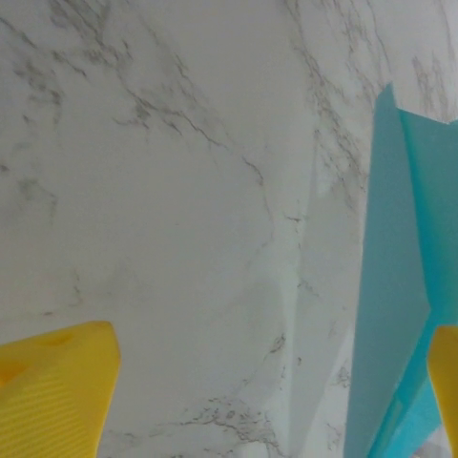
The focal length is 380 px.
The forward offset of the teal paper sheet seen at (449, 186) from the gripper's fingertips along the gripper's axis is 6.1cm.
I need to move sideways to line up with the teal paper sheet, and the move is 6.5cm right.
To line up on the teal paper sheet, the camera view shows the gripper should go up.
